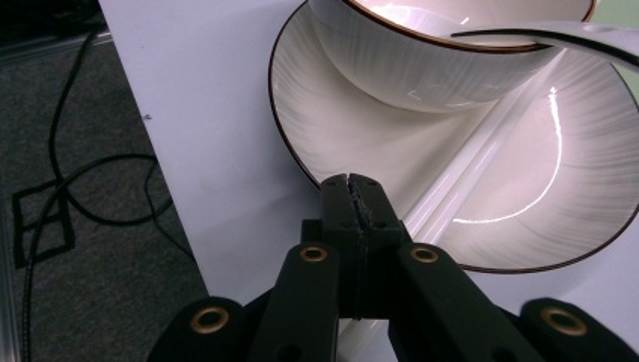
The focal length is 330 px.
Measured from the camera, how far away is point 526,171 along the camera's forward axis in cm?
16.8

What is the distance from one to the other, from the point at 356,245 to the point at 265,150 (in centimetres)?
10.1

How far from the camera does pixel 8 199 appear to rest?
0.836 m

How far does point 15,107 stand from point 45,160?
0.220 metres

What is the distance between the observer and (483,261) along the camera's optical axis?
0.124 metres

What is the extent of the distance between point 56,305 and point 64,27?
84.8cm

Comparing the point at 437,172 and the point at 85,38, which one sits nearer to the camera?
the point at 437,172

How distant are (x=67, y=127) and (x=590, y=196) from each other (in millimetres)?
1165

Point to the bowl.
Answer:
[443,52]

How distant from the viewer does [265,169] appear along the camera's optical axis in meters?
0.162

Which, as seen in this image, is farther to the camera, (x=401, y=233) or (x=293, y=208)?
(x=293, y=208)

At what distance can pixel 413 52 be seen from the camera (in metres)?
0.108

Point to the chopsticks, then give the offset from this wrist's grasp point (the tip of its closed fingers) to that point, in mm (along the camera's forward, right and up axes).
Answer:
(483, 162), offset (49, 72, 17)

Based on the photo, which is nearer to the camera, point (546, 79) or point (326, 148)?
point (326, 148)

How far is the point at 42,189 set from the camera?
85.2 centimetres

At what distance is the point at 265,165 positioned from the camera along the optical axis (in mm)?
164

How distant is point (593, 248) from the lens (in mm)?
125

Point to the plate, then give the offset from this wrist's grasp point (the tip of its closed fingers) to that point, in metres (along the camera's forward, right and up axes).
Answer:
[528, 187], offset (0.049, 0.095, 0.004)

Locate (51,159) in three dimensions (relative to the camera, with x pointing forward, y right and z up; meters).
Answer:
(0.883, -0.729, 0.060)

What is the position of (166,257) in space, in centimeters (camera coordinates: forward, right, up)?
(79.4, -37.3, -18.5)
